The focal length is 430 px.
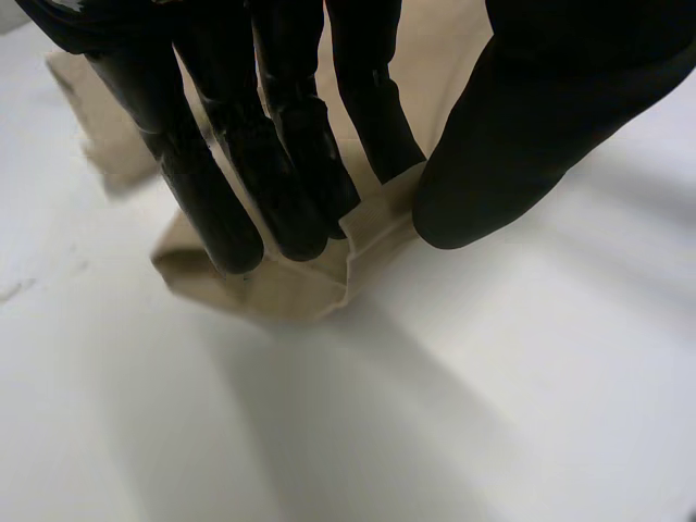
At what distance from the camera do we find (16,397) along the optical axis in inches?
9.37

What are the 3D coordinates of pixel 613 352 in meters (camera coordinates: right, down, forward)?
(0.125, 0.042, 0.199)

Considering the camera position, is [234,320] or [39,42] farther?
[39,42]

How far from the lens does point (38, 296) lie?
10.93 inches

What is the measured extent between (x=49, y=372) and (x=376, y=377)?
0.190 m

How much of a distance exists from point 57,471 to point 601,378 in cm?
26.9

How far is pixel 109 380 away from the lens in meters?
0.235

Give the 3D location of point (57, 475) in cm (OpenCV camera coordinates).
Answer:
(-14.7, 10.6, 21.2)

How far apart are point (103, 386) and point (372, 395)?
0.488 feet

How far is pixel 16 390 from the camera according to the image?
0.788 ft

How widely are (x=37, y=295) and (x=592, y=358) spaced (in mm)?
330

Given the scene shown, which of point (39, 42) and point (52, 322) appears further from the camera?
point (39, 42)

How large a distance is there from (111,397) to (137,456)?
1.50 inches

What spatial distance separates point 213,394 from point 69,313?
0.391 ft

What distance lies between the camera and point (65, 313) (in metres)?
0.265

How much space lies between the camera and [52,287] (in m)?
0.279

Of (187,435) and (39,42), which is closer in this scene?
(187,435)

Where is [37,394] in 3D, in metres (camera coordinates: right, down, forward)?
(-0.175, 0.073, 0.237)

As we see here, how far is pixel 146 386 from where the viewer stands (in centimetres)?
22.9

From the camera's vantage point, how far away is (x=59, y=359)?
0.247m

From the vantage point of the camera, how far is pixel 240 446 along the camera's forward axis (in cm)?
20.5
